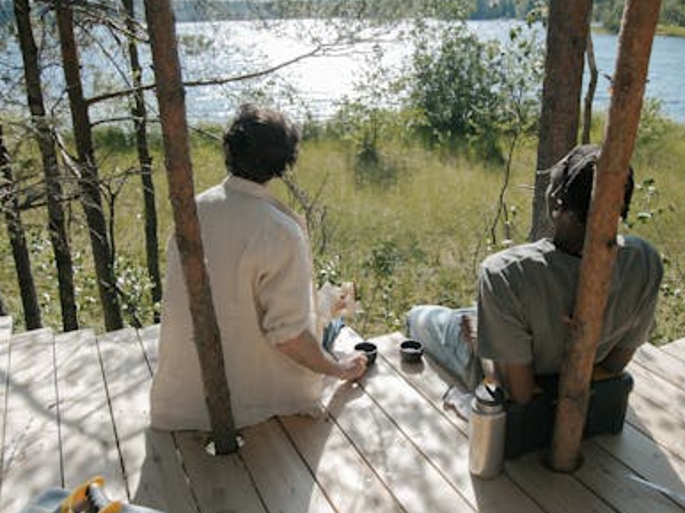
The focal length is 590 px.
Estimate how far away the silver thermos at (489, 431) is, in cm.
171.0
